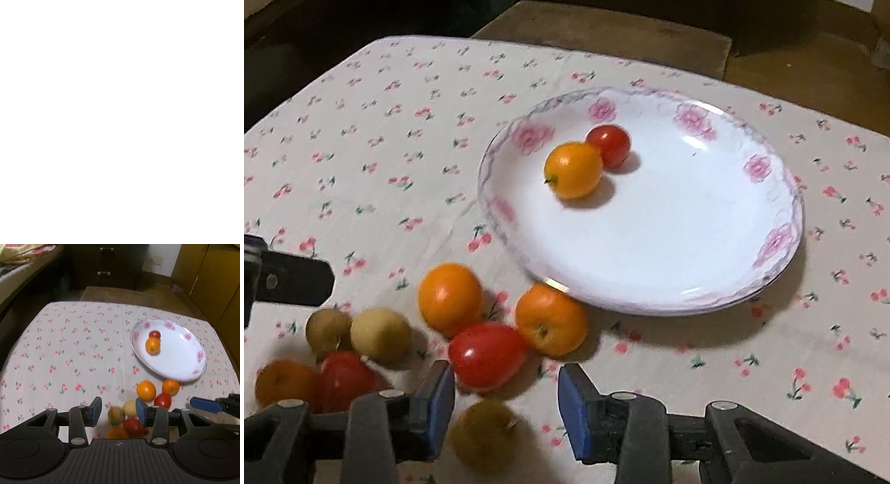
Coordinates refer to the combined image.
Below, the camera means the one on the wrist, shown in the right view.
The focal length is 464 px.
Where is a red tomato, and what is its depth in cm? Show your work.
Location: (610, 146)
Endpoints: (598, 126), (624, 163)
Span in the image = √((624 − 598)² + (163 − 126)²) = 45 px
Physical span ≈ 2.8 cm
Depth = focal length × physical span / span in the image = 464 × 2.8 / 45 = 28.9 cm
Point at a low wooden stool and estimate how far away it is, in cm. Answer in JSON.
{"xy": [600, 28], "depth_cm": 46.7}
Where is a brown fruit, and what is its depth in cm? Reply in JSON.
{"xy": [484, 435], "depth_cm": 18.0}
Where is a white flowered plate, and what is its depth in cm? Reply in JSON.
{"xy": [675, 269], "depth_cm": 23.4}
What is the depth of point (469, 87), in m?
0.382
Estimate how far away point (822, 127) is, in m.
0.297
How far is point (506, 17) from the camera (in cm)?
50.9
